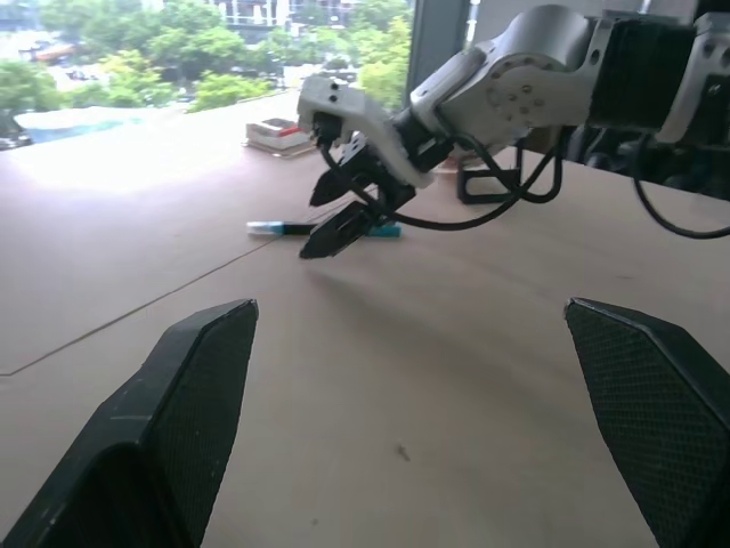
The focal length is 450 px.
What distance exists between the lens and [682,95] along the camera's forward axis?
0.248m

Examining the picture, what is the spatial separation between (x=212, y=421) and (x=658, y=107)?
0.292 metres

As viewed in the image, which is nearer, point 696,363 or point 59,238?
point 696,363

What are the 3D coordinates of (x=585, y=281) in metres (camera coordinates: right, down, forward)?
(0.186, 0.004, 0.378)

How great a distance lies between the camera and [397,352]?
0.942 feet

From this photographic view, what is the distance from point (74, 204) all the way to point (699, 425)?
51.2cm

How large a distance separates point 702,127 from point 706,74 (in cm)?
2.8

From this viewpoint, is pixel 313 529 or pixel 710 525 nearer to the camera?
pixel 710 525

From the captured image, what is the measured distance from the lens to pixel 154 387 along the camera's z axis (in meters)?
0.063

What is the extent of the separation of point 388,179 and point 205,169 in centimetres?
30.2

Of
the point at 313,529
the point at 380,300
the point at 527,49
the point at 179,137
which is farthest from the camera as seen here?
the point at 179,137

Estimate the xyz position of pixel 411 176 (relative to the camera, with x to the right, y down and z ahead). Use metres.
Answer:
(0.033, -0.073, 0.327)

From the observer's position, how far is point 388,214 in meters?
0.350

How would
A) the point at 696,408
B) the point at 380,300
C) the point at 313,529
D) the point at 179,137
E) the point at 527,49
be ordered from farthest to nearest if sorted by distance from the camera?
the point at 179,137, the point at 380,300, the point at 527,49, the point at 313,529, the point at 696,408

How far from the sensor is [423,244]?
1.352 ft

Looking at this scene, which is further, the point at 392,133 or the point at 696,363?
the point at 392,133

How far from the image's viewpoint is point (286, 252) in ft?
1.270

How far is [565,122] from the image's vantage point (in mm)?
283

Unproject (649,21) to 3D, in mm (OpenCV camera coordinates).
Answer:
(156, -141, 244)

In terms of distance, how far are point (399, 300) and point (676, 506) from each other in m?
0.273

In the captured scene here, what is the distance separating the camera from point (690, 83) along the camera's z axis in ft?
0.798

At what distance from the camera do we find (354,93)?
11.69 inches

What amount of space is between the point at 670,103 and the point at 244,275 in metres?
0.304
